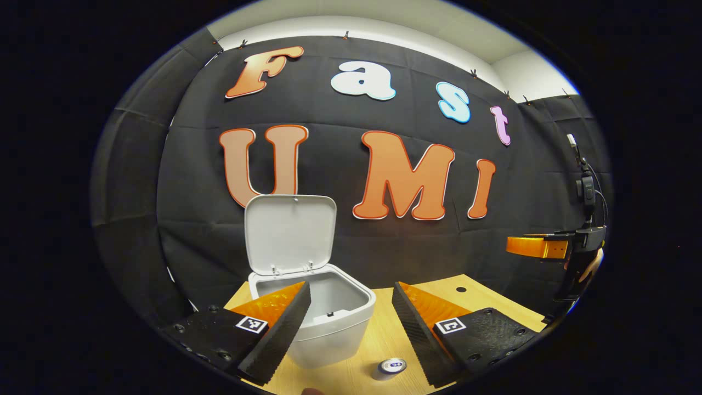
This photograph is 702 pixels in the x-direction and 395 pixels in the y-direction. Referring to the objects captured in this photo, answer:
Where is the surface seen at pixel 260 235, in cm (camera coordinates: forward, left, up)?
(33.3, 19.1, -8.0)

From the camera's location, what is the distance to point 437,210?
631 millimetres

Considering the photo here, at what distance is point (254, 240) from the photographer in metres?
0.33

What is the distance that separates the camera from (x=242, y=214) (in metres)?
0.57

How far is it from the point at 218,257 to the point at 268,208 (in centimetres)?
51.7

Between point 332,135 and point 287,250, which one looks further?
point 332,135

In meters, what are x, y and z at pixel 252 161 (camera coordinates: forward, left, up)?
(0.512, 0.330, 0.155)

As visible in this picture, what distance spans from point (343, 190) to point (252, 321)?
0.52 m

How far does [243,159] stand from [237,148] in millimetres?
52

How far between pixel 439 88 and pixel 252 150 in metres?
0.83

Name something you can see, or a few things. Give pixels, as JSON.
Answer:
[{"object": "wooden counter", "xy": [484, 294]}]

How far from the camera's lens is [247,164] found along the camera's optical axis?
510mm

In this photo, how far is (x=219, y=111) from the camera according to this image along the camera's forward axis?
0.46 m

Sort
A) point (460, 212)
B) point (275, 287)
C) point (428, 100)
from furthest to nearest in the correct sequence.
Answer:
point (460, 212) → point (428, 100) → point (275, 287)

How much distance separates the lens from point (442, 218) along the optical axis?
650 mm

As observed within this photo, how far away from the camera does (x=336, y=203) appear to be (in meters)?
0.58

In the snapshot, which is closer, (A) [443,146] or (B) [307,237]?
(B) [307,237]

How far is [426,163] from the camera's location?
0.58 metres
